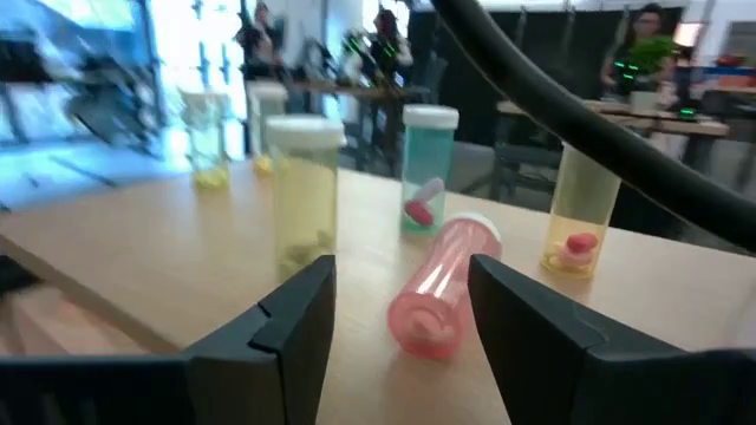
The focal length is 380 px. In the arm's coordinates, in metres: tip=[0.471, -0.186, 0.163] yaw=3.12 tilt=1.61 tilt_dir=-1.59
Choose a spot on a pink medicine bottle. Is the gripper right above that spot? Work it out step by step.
Pink medicine bottle: at (429, 308)
Going straight down, the gripper lands at: (408, 322)
Error right in the image ≈ 0.006 m
Error up in the image ≈ 0.002 m
Image right, in the arm's axes = (cos(yaw), sin(yaw)) = (cos(3.12), sin(3.12)) = (-1.000, 0.022)
Image up, in the arm's axes = (-sin(yaw), cos(yaw)) = (-0.022, -1.000)
Move = error right · image right + error up · image up = 0.006 · (-1.000, 0.022) + 0.002 · (-0.022, -1.000) = (-0.006, -0.002) m
Target = tip + move = (0.471, -0.186) + (-0.006, -0.002) = (0.465, -0.188) m
Length of the move = √((-0.006)² + (-0.002)²) = 0.006 m
Lined up (within 0.02 m)? 0.006 < 0.02, so yes
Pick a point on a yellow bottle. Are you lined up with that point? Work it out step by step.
Yellow bottle: at (586, 182)
Going straight down, the gripper lands at: (408, 322)
Error right in the image ≈ 0.071 m
Error up in the image ≈ 0.049 m
Image right, in the arm's axes = (cos(yaw), sin(yaw)) = (cos(3.12), sin(3.12)) = (-1.000, 0.022)
Image up, in the arm's axes = (-sin(yaw), cos(yaw)) = (-0.022, -1.000)
Move = error right · image right + error up · image up = 0.071 · (-1.000, 0.022) + 0.049 · (-0.022, -1.000) = (-0.072, -0.047) m
Target = tip + move = (0.471, -0.186) + (-0.072, -0.047) = (0.399, -0.233) m
Length of the move = √((-0.072)² + (-0.047)²) = 0.086 m
Lined up (within 0.02 m)? 0.086 ≥ 0.02, so no
